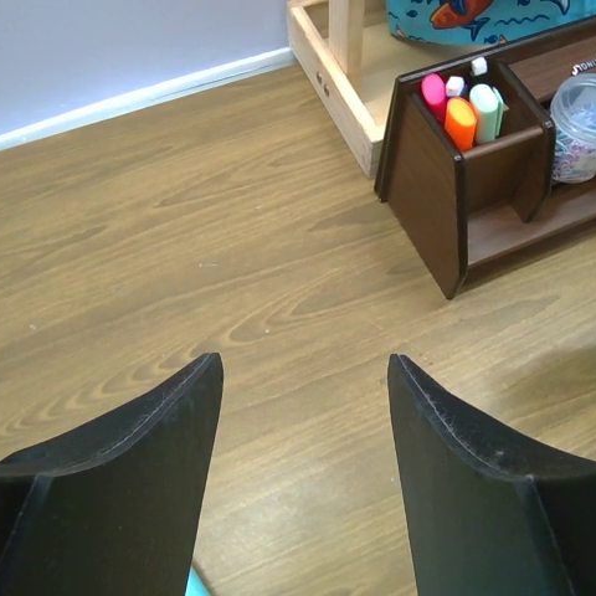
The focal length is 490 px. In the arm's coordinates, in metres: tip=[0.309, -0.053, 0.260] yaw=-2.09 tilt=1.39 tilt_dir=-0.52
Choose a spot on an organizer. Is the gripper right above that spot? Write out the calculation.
Organizer: pixel (504, 189)
Spot straight below the gripper: (324, 491)
Gap right in the picture ≈ 0.152 m
Gap up in the picture ≈ 0.223 m
Picture right, in the arm's axes = (cos(yaw), sin(yaw)) = (cos(-2.09), sin(-2.09)) = (-0.496, -0.868)
Picture up, in the arm's axes = (-sin(yaw), cos(yaw)) = (0.868, -0.496)
Move = gap right · picture right + gap up · picture up = 0.152 · (-0.496, -0.868) + 0.223 · (0.868, -0.496) = (0.118, -0.243) m
Goal = tip + move = (0.309, -0.053) + (0.118, -0.243) = (0.427, -0.296) m
Distance to move = √(0.118² + (-0.243)²) = 0.270 m
Lined up (within 0.02 m)? 0.270 ≥ 0.02, so no
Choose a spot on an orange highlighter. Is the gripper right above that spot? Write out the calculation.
Orange highlighter: pixel (461, 117)
Spot straight below the gripper: (324, 491)
Gap right in the picture ≈ 0.097 m
Gap up in the picture ≈ 0.212 m
Picture right, in the arm's axes = (cos(yaw), sin(yaw)) = (cos(-2.09), sin(-2.09)) = (-0.496, -0.868)
Picture up, in the arm's axes = (-sin(yaw), cos(yaw)) = (0.868, -0.496)
Move = gap right · picture right + gap up · picture up = 0.097 · (-0.496, -0.868) + 0.212 · (0.868, -0.496) = (0.136, -0.189) m
Goal = tip + move = (0.309, -0.053) + (0.136, -0.189) = (0.445, -0.242) m
Distance to move = √(0.136² + (-0.189)²) = 0.233 m
Lined up (within 0.02 m)? 0.233 ≥ 0.02, so no
